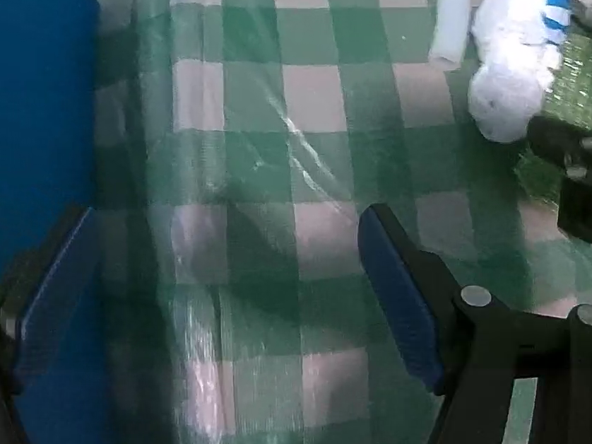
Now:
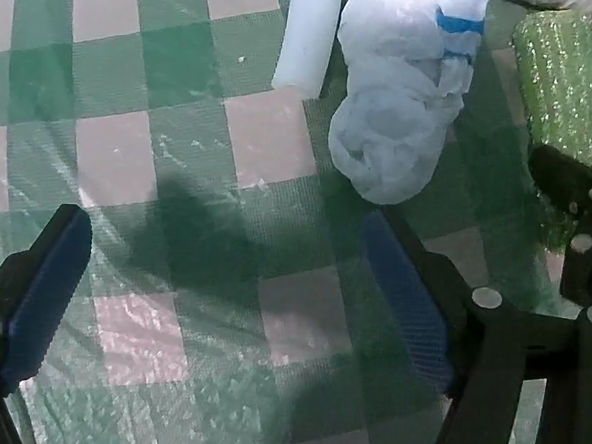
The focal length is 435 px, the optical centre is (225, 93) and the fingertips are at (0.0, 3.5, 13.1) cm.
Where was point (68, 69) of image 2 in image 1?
[273, 26]
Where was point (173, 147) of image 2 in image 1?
[357, 94]
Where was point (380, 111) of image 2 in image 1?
[504, 74]
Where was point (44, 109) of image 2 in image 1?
[254, 53]
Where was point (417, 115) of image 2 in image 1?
[527, 79]
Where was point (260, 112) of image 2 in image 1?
[417, 77]
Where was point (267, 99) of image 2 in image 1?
[422, 68]
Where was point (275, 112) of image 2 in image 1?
[427, 78]
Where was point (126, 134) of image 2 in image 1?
[322, 80]
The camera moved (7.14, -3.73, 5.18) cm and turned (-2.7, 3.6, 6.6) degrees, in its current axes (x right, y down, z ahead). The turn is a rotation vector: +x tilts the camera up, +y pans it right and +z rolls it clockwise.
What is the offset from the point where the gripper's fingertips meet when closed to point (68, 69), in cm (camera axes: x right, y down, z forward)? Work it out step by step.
Match in image 1: (273, 26)
Lens distortion: small
Without the rotation = (273, 26) rotated by (2.7, -3.6, -6.6) degrees = (237, 2)
Parallax in x = 237 − 68 = 169 px
Pixels from centre = 237 − 225 = 12 px
Depth = (focal length × move right − pixels from centre × move ahead) ÷ parallax = (435 × 7.14 − 12 × 5.18) ÷ 169 = (3105.9 − 62.16) ÷ 169 = 3043.74 ÷ 169 = 18.0 cm
Right of the camera ≈ -6.8 cm
Down from the camera ≈ -1.0 cm
From the fingertips = (right, down, depth) − fingertips = (-6.8, -1.0, 18.0) − (0.0, 3.5, 13.1) = (-6.8, -4.5, 4.9) cm
Between the fingers? no
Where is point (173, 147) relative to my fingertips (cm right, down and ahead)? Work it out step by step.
Match in image 1: (357, 94)
Lens distortion: small
Without the rotation = (357, 94) rotated by (2.7, -3.6, -6.6) degrees = (326, 60)
Parallax in x = 326 − 173 = 153 px
Pixels from centre = 326 − 225 = 101 px
Depth = (focal length × move right − pixels from centre × move ahead) ÷ parallax = (435 × 7.14 − 101 × 5.18) ÷ 153 = (3105.9 − 523.18) ÷ 153 = 2582.72 ÷ 153 = 16.9 cm
Right of the camera = (x − centre x) × depth ÷ focal length = (173 − 225) × 16.9 ÷ 435 = -2.0 cm
Down from the camera = (y − centre y) × depth ÷ focal length = (147 − 93) × 16.9 ÷ 435 = 2.1 cm
From the fingertips = (right, down, depth) − fingertips = (-2.0, 2.1, 16.9) − (0.0, 3.5, 13.1) = (-2.0, -1.4, 3.8) cm
Between the fingers? no
